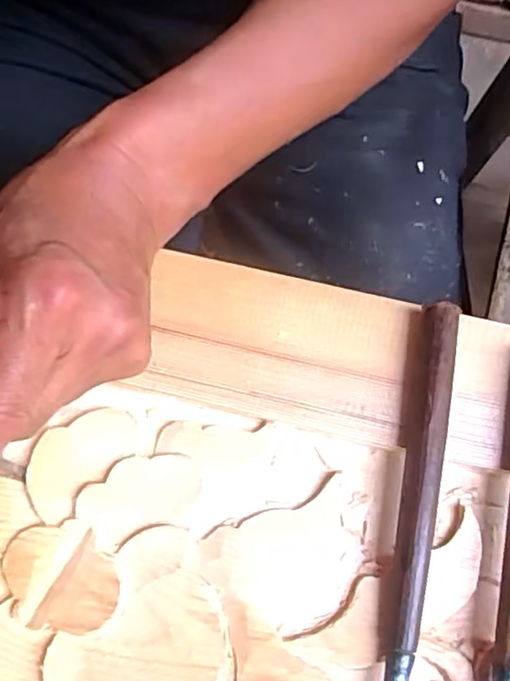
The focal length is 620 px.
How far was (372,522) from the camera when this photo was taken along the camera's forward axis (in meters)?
0.289

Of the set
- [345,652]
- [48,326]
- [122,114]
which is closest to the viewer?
[48,326]

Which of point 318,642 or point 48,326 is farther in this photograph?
point 318,642

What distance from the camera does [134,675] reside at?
0.265 m

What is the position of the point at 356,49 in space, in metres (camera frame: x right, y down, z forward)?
(0.051, -0.144, 0.327)

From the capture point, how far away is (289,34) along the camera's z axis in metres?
0.308

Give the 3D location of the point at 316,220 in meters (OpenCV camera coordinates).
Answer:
(0.039, -0.073, 0.396)

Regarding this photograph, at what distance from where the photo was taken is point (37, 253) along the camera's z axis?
0.236 metres

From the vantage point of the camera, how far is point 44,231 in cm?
24.4

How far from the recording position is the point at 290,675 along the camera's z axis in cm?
26.3

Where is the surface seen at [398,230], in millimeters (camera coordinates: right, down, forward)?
(86, -64, 377)

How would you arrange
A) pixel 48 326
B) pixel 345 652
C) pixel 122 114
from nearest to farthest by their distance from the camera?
pixel 48 326
pixel 345 652
pixel 122 114

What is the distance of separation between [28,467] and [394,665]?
191 millimetres

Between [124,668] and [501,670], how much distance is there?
16.5 cm

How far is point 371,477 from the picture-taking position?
296 millimetres

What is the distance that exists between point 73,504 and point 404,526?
155mm

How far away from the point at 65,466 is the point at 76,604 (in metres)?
0.064

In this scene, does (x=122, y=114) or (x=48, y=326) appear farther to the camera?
(x=122, y=114)

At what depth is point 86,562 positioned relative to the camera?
281mm

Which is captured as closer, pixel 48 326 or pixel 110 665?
pixel 48 326

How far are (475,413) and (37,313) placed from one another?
0.682 ft

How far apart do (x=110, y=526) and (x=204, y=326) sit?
0.353 feet

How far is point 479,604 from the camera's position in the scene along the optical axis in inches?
10.80
